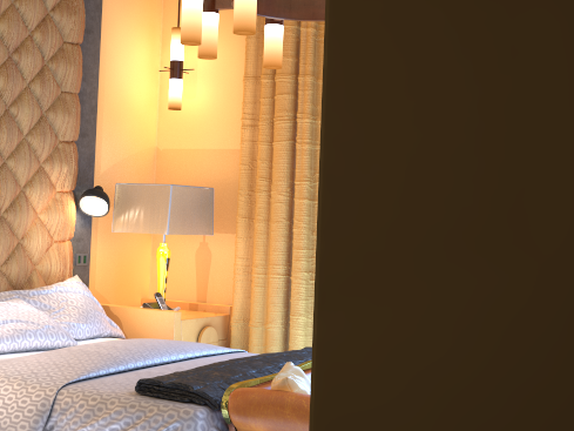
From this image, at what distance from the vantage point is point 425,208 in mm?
969

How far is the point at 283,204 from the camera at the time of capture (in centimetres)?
628

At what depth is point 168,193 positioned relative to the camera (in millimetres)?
6115

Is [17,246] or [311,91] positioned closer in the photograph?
[17,246]

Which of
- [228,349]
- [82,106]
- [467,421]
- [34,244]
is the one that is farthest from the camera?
[82,106]

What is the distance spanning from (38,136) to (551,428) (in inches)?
207

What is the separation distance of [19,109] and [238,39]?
163cm

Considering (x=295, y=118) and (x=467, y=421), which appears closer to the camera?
(x=467, y=421)

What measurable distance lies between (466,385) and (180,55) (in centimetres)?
590

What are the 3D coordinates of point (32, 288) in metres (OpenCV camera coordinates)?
(-1.44, 0.41, 5.87)

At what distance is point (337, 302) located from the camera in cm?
101

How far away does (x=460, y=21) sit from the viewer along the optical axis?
0.96m

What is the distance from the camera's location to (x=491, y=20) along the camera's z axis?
942 mm

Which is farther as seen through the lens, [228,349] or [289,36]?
[289,36]

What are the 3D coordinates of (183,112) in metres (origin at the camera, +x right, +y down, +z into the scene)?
(-0.69, -0.69, 6.91)

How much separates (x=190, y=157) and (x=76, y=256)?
42.9 inches

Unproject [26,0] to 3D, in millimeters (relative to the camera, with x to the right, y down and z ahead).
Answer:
(-1455, -1199, 5729)

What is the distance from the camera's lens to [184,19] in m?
4.17

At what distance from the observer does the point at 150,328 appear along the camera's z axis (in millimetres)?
6140

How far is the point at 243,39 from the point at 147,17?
696 mm

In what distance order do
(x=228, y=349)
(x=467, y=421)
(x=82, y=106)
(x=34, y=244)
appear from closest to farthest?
(x=467, y=421) → (x=228, y=349) → (x=34, y=244) → (x=82, y=106)

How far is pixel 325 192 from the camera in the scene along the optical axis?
1.02 metres

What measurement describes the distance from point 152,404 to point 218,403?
0.86 feet
